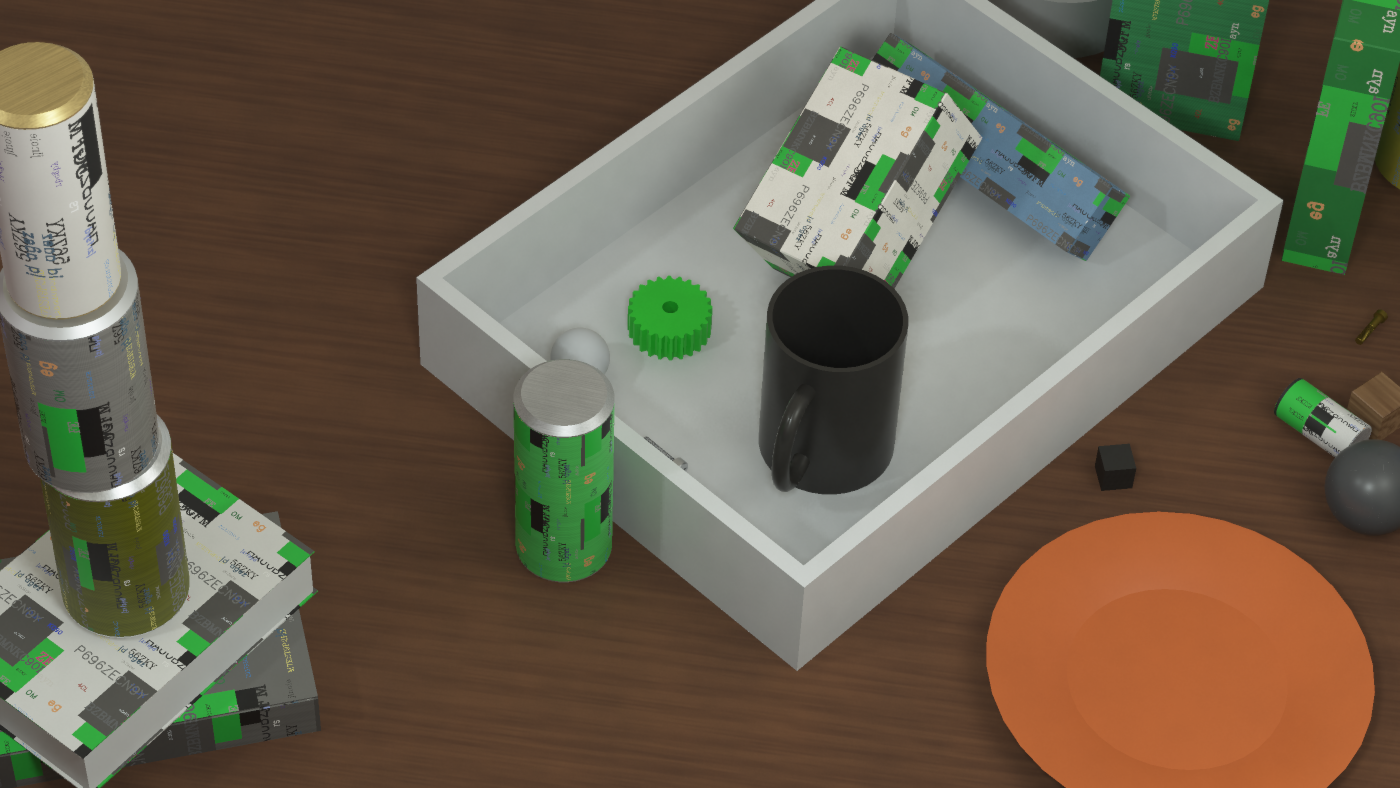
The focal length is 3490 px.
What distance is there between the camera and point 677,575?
1.916 meters

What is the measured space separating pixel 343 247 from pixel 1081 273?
437 mm

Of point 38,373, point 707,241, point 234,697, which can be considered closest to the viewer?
point 38,373

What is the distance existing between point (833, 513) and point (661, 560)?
10.1 cm

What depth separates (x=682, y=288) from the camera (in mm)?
2022

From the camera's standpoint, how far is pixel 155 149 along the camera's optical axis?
2.111m

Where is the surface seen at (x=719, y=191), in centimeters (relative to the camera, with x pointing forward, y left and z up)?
(209.8, -1.2, 12.2)

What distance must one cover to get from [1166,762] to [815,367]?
0.280 meters

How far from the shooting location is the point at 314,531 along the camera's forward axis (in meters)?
1.928

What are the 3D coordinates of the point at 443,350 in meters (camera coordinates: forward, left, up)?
(1.976, 0.145, 0.025)

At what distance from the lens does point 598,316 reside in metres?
2.031

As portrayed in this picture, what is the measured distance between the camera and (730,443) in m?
1.973

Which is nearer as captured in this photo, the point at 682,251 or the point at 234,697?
the point at 234,697

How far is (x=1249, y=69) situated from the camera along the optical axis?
2095 millimetres

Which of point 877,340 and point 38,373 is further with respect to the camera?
point 877,340

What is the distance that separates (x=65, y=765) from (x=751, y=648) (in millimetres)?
371

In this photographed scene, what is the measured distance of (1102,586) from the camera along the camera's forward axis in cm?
191.1
